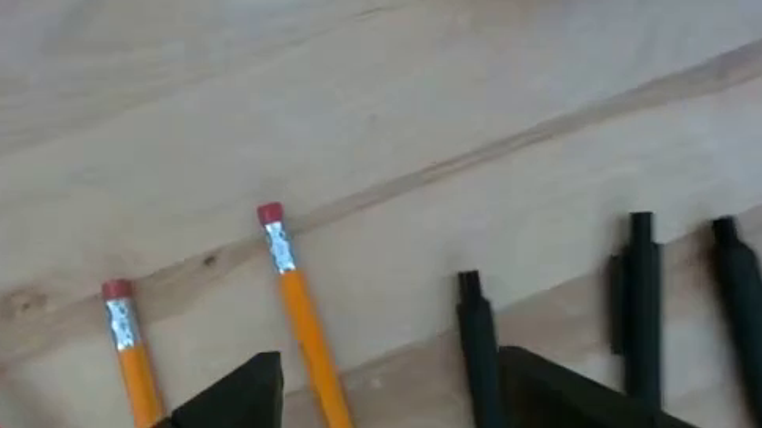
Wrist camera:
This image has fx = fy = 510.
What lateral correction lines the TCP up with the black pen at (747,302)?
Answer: 0.116 meters right
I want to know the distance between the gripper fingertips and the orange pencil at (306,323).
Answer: About 0.050 meters
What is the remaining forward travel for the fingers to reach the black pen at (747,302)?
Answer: About 0.048 meters
